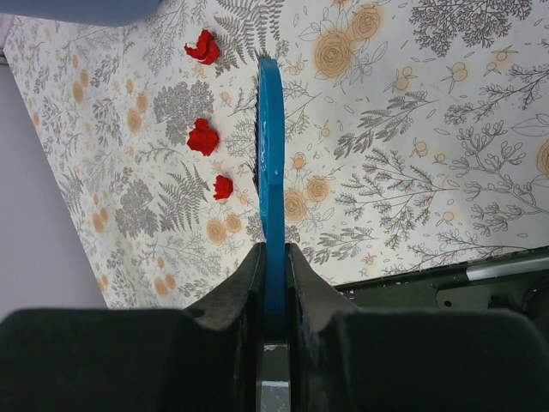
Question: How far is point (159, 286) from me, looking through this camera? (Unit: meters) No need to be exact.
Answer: Approximately 0.63 m.

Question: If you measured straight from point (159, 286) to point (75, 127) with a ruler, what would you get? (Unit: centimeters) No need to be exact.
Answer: Around 37 cm.

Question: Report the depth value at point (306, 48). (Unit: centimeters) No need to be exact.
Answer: 35 cm from the camera.

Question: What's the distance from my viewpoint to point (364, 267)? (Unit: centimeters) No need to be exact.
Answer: It's about 37 cm away.

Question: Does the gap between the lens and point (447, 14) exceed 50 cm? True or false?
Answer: False.

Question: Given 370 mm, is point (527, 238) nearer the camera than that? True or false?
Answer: True.

